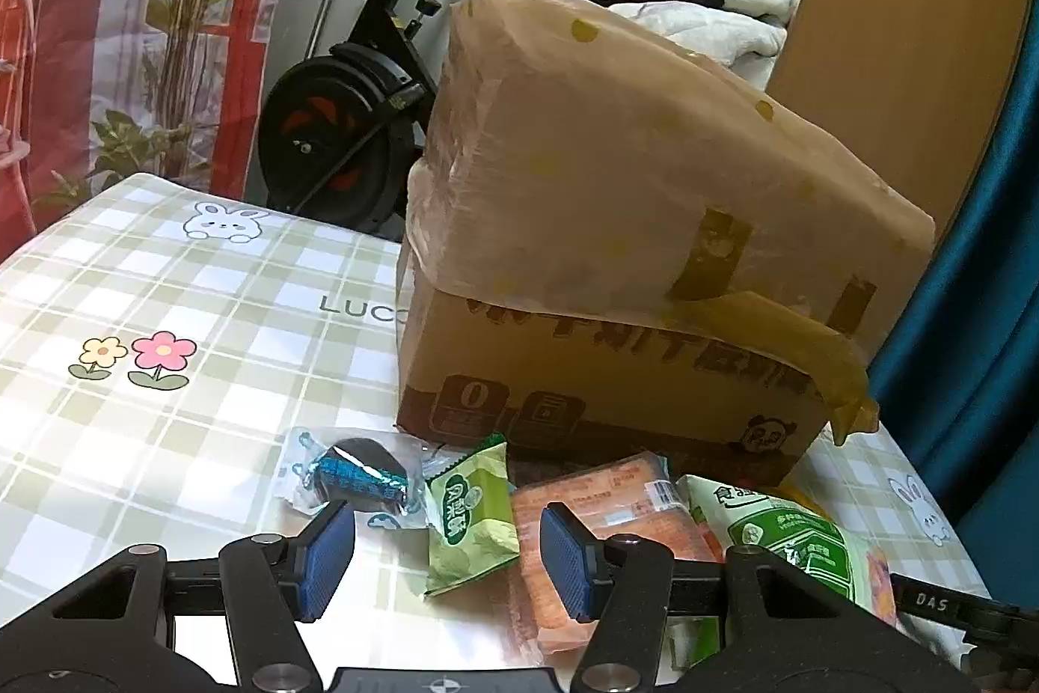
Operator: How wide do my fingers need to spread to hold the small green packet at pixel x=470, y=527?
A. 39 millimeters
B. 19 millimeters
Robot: A. 39 millimeters
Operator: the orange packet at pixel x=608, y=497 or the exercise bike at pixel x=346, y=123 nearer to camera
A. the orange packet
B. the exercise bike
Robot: A. the orange packet
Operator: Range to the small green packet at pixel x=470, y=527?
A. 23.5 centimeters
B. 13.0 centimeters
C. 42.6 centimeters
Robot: A. 23.5 centimeters
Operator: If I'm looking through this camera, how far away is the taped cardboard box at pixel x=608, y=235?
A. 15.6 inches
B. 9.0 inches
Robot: B. 9.0 inches
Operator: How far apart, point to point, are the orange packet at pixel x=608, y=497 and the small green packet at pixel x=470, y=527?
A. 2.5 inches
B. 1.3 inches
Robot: A. 2.5 inches
